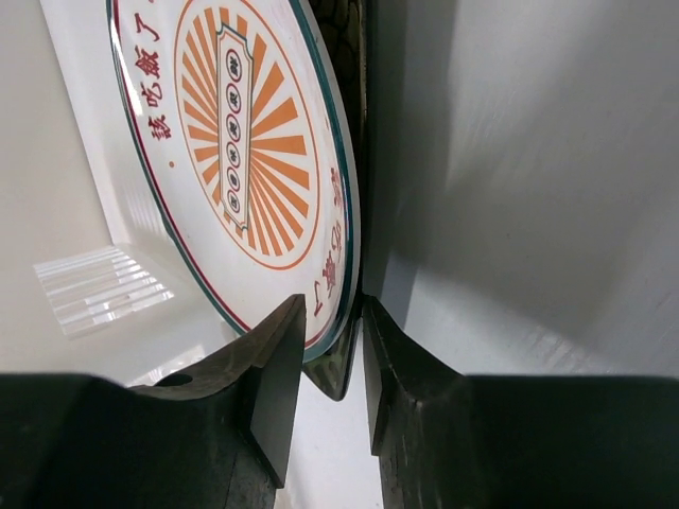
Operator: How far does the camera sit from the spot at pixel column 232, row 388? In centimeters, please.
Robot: 6.9 cm
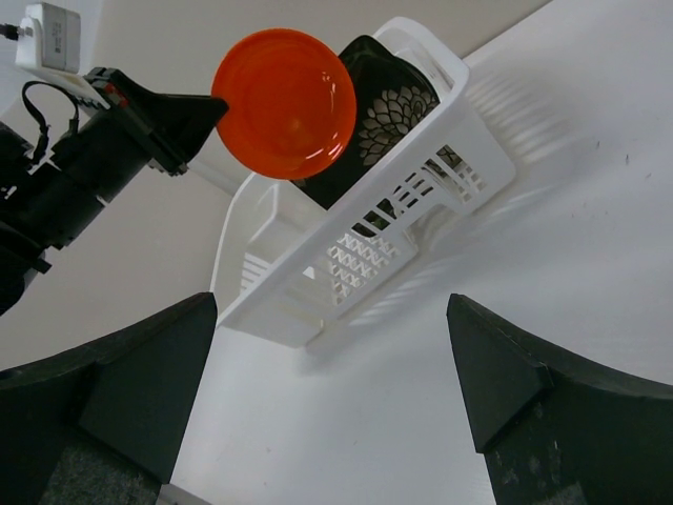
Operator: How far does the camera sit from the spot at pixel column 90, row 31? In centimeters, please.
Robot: 77.6 cm
